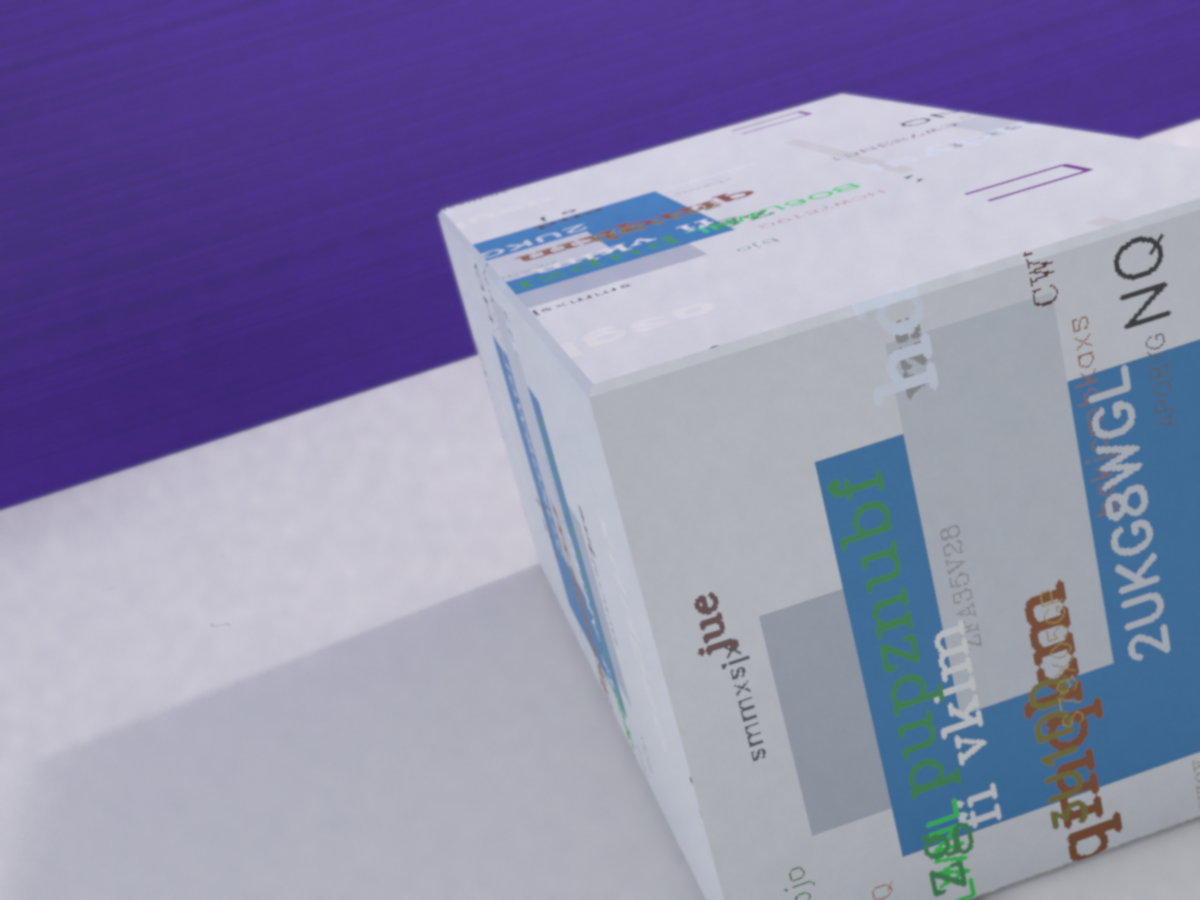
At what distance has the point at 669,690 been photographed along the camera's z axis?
0.478 feet

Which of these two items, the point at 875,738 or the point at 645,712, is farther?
the point at 645,712

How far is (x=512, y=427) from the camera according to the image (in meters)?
0.24

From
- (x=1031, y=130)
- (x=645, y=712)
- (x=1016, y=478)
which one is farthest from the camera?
(x=1031, y=130)

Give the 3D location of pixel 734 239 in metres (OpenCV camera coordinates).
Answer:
(0.015, -0.024, 0.177)

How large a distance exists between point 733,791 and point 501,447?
19.8 cm

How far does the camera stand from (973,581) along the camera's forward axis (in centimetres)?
14.9

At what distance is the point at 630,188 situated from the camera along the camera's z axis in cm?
22.7

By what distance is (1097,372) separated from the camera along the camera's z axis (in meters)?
0.15

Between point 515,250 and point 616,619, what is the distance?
0.186 ft

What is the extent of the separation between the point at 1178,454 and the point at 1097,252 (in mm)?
22

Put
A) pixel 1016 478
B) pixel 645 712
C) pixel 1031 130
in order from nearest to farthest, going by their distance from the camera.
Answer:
pixel 1016 478
pixel 645 712
pixel 1031 130

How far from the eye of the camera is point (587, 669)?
231 mm

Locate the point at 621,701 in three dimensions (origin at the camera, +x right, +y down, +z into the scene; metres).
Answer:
(0.003, 0.032, 0.197)

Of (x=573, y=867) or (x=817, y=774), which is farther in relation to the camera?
(x=573, y=867)

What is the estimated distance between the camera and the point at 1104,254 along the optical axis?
0.468 feet

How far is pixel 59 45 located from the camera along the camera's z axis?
1.651 feet

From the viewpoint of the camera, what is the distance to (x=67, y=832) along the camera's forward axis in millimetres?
224

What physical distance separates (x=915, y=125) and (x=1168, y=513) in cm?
8.3

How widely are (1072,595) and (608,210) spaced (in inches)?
3.56

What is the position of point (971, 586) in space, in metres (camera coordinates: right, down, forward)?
(0.035, 0.013, 0.149)

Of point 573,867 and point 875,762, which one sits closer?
point 875,762

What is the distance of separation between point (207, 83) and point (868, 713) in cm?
42.6
